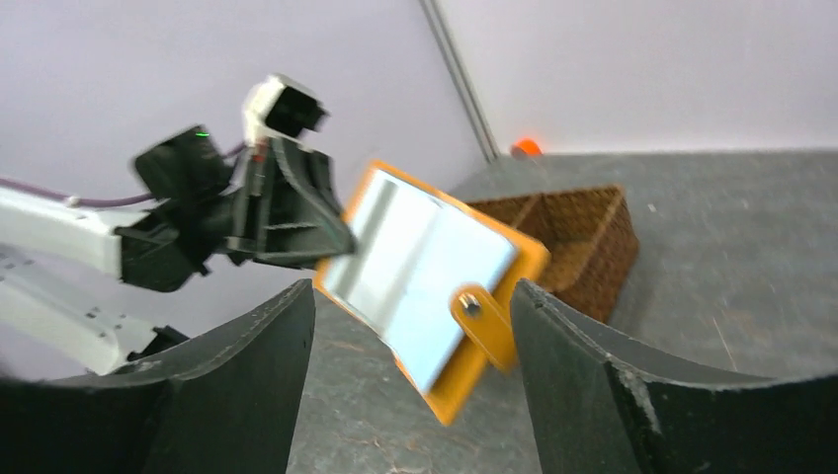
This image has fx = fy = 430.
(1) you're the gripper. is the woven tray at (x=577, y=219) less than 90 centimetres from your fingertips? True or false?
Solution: True
